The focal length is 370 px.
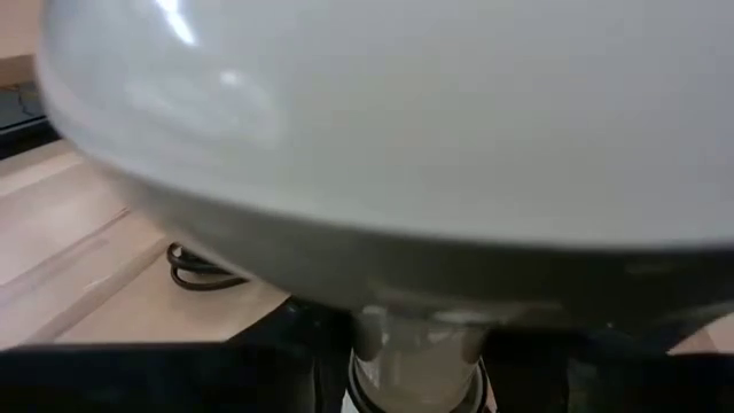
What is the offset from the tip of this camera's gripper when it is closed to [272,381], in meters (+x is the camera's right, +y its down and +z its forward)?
(-0.022, 0.001, -0.066)

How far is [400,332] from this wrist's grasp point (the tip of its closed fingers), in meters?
0.036

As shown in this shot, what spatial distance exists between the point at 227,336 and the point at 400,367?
5.10 inches

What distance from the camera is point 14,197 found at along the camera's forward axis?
9.71 inches

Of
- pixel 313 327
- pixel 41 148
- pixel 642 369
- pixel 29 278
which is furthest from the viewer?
pixel 41 148

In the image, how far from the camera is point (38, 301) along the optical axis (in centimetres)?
18.3

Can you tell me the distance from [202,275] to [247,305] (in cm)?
3.5

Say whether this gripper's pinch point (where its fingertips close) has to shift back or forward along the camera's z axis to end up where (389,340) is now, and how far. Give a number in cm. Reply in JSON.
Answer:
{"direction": "back", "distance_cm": 3.3}

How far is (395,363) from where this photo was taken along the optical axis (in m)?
0.082

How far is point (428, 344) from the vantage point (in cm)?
7.5

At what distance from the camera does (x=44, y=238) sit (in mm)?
220

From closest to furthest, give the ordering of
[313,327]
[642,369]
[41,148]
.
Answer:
[642,369], [313,327], [41,148]

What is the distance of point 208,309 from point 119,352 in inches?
6.85

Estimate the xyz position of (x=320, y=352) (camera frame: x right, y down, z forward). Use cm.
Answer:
(-0.8, 2.4, 6.3)

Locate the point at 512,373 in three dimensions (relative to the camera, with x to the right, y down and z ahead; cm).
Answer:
(2.8, 3.3, 7.3)

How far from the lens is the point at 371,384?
9.1 cm

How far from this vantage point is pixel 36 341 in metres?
0.165

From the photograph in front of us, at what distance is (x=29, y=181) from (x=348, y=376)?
0.991 feet

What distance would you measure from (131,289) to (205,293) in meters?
0.038

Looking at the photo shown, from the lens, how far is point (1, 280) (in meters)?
0.190

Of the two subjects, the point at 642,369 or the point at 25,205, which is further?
the point at 25,205

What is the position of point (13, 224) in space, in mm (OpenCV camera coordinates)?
(-219, 9, 226)

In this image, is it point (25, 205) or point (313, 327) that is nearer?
point (313, 327)

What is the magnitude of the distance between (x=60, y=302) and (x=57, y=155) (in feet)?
0.573

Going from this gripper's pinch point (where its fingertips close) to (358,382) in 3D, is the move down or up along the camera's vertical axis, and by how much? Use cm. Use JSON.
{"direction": "down", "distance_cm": 2.5}

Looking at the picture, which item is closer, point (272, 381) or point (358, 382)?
point (272, 381)

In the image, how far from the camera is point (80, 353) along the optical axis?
3.6cm
